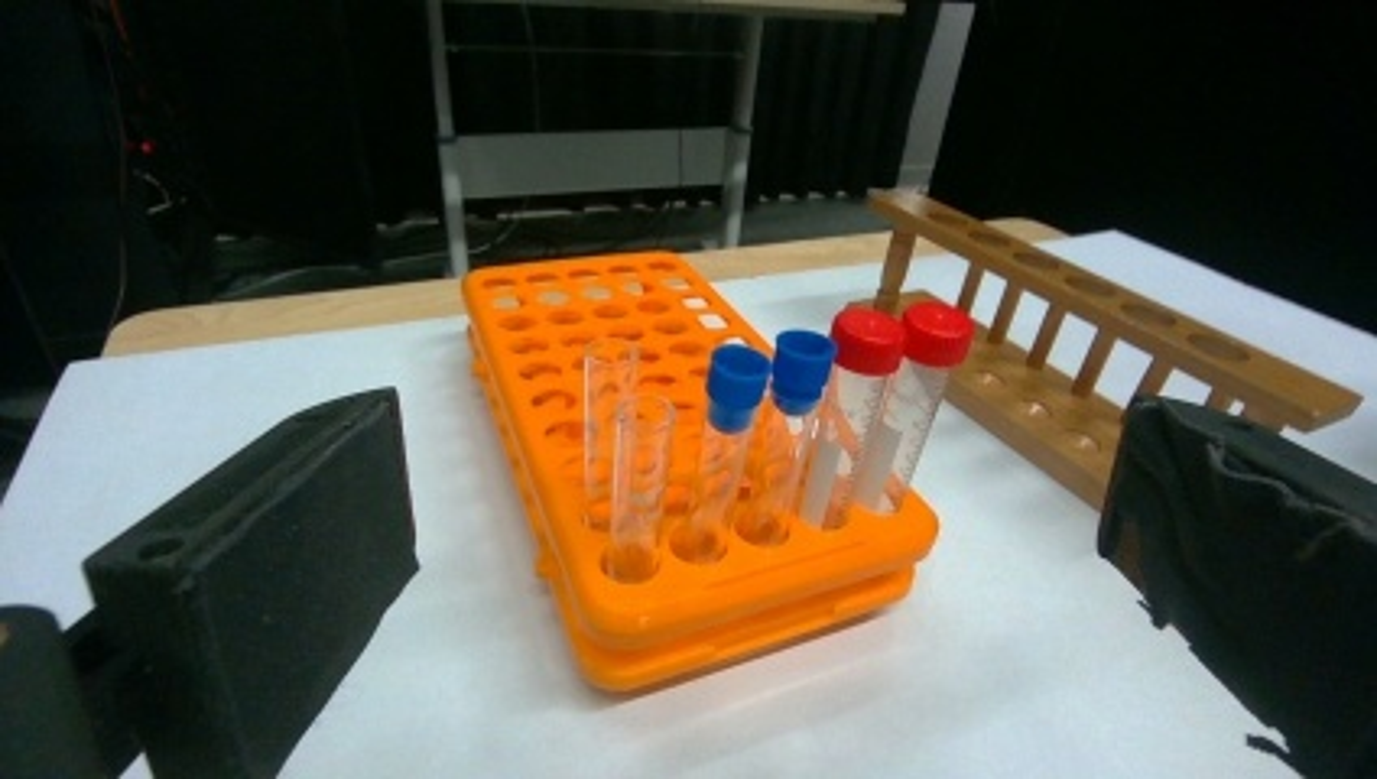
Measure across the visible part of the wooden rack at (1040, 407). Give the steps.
Actual size ≈ 9.0 cm
Edge pixels: (1039, 464), (1120, 287)
Apparent size = √((1120 − 1039)² + (464 − 287)²) = 195 px
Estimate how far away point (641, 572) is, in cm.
20.9
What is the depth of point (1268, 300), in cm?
55.0
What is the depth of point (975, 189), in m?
1.51
